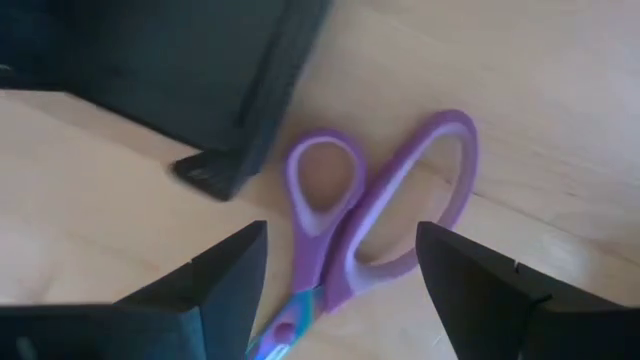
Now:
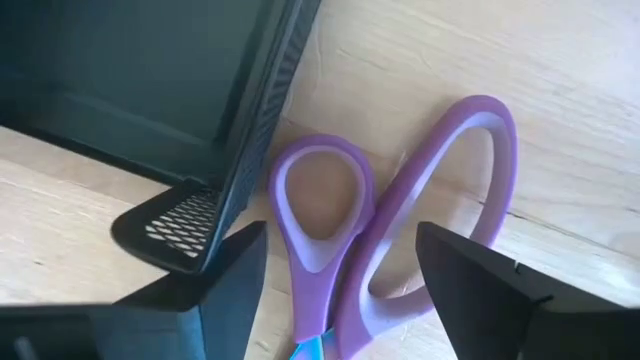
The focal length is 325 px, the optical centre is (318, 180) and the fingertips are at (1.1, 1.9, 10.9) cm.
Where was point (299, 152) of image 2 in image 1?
[308, 141]
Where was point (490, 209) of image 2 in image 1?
[458, 195]
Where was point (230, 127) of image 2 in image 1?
[248, 112]
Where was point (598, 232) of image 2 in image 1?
[542, 211]
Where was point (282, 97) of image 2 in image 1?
[291, 95]
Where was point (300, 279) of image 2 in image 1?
[300, 241]
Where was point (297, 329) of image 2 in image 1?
[294, 278]
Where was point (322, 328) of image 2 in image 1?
[315, 282]
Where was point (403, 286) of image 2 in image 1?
[385, 255]
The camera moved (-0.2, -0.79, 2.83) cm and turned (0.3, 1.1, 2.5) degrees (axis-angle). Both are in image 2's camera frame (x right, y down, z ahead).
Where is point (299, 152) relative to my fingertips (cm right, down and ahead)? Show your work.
Same point in image 1: (308, 141)
Lens distortion: small
Without the rotation = (308, 141) rotated by (-0.3, -1.1, -2.5) degrees = (300, 143)
Disparity in y = 143 - 152 = -9 px, too small to triangulate
Depth ~ 10.3 cm
Right of the camera = (x - centre x) * depth / focal length = (299 - 318) * 10.3 / 325 = -0.6 cm
Down from the camera = (y - centre y) * depth / focal length = (152 - 180) * 10.3 / 325 = -0.9 cm
Offset = (right, down, depth) - fingertips = (-0.6, -0.9, 10.3) - (1.1, 1.9, 10.9) = (-1.7, -2.8, -0.6) cm
Would closing now pinch that exact spot? no
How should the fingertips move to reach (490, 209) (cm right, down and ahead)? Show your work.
Same point in image 1: (458, 195)
Lens distortion: small
Without the rotation = (458, 195) rotated by (-0.3, -1.1, -2.5) degrees = (451, 191)
Disparity in x = 451 - 490 = -39 px
Pixels from centre = 451 - 318 = 133 px
Depth = (focal length * move right - pixels from centre * move ahead) / disparity = (325 * (-0.2) - 133 * 2.83) / (-39) = (-65 - 376.39) / (-39) = -441.39 / (-39) = 11.3 cm
Right of the camera = (x - centre x) * depth / focal length = (490 - 318) * 11.3 / 325 = 6.0 cm
Down from the camera = (y - centre y) * depth / focal length = (209 - 180) * 11.3 / 325 = 1.0 cm
Offset = (right, down, depth) - fingertips = (6.0, 1.0, 11.3) - (1.1, 1.9, 10.9) = (4.9, -0.9, 0.4) cm
Would closing now pinch that exact spot? maybe
